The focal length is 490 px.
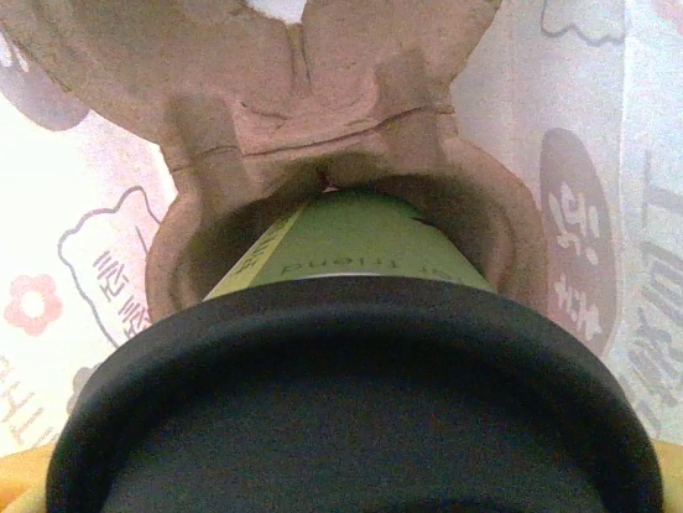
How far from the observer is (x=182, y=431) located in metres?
0.056

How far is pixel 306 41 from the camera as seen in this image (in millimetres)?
132

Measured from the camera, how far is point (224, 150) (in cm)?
12.4

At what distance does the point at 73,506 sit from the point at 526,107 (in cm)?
14.5

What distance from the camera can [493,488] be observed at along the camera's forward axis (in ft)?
0.157

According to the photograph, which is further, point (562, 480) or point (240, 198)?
point (240, 198)

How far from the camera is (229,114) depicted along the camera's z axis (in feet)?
0.404

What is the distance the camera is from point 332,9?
130 millimetres

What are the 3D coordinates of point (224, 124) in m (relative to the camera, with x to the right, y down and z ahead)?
(-0.029, -0.033, 0.123)

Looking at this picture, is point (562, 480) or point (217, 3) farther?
point (217, 3)

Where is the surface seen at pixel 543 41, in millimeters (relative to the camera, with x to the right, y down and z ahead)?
(57, -61, 136)

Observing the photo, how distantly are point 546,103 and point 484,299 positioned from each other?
108 mm

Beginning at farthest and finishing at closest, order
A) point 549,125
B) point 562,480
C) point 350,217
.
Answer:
point 549,125 > point 350,217 > point 562,480

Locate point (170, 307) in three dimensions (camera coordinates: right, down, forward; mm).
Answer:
(-50, 15, 141)

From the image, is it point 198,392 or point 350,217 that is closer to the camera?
point 198,392

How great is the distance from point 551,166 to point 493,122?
0.074 feet

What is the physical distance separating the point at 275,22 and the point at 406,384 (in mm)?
115

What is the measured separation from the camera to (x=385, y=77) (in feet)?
0.384

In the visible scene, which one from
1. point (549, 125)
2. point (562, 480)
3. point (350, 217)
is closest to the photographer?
point (562, 480)

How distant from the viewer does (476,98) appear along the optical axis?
0.144 meters

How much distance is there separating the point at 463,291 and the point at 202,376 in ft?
0.111

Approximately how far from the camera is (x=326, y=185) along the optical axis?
131 millimetres

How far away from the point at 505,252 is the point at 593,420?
8.1 centimetres
